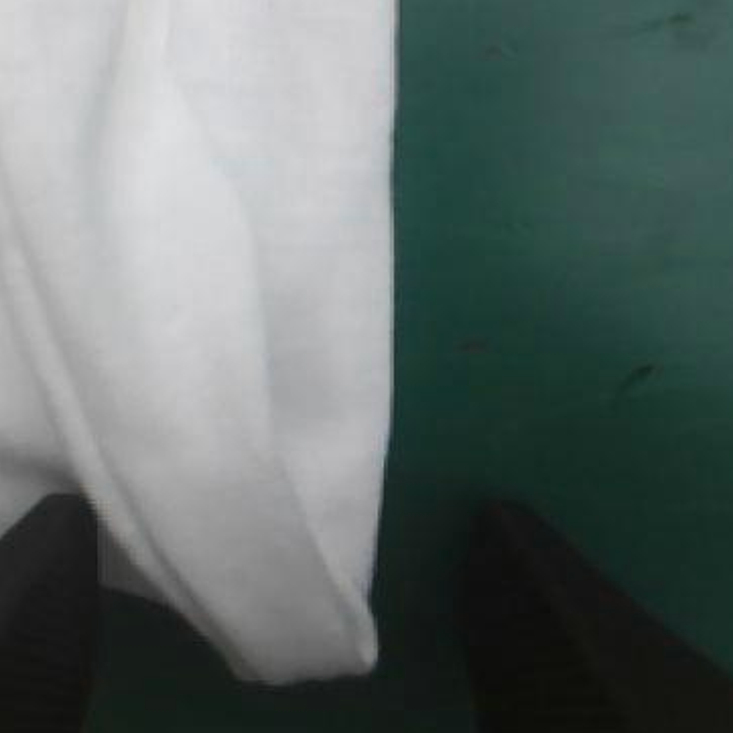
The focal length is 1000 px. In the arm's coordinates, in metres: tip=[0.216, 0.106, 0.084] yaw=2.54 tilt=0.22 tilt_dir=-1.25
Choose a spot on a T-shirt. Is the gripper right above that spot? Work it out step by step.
T-shirt: at (295, 618)
Where the gripper would land: (282, 569)
Offset right in the picture: about 0.002 m
Offset up in the picture: about -0.002 m
Picture right, in the arm's axes = (cos(yaw), sin(yaw)) = (cos(2.54), sin(2.54)) = (-0.824, 0.566)
Picture up, in the arm's axes = (-sin(yaw), cos(yaw)) = (-0.566, -0.824)
Move = offset right * picture right + offset up * picture up = 0.002 * (-0.824, 0.566) + (-0.002) * (-0.566, -0.824) = (-0.001, 0.003) m
Goal = tip + move = (0.216, 0.106) + (-0.001, 0.003) = (0.215, 0.109) m
Length of the move = sqrt((-0.001)^2 + 0.003^2) = 0.003 m
Lined up (within 0.02 m)? 0.003 < 0.02, so yes
